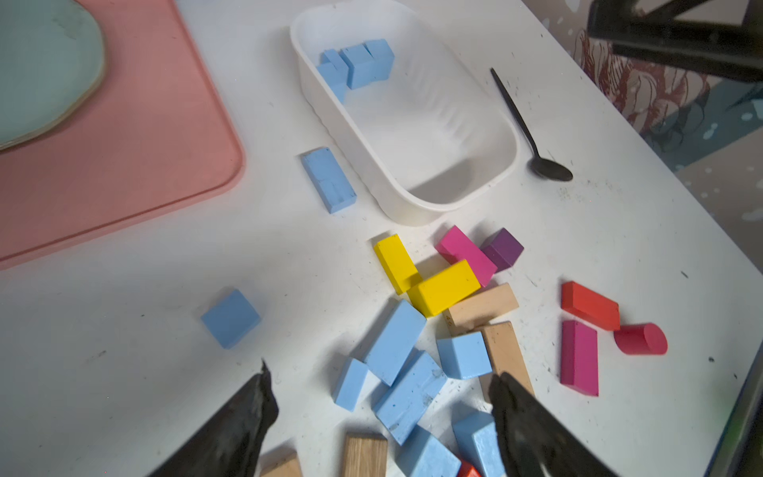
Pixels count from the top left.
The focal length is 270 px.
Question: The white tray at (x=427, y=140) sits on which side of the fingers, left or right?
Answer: Right

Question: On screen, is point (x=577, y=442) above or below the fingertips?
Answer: Below

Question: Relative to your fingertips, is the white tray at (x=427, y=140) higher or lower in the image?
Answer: Higher

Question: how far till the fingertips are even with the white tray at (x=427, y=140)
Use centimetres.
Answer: 28.3cm

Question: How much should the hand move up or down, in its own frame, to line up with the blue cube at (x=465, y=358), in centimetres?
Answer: 9.5cm down

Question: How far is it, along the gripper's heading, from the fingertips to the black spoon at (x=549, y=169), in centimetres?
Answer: 28.3cm

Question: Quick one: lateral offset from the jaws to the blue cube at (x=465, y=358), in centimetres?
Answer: 6.9cm to the right

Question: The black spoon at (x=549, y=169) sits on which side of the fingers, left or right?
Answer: Right

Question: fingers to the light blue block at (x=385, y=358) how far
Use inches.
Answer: 5.1in

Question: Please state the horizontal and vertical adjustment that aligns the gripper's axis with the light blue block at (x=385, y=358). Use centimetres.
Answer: 0.5cm to the right; 9.5cm down

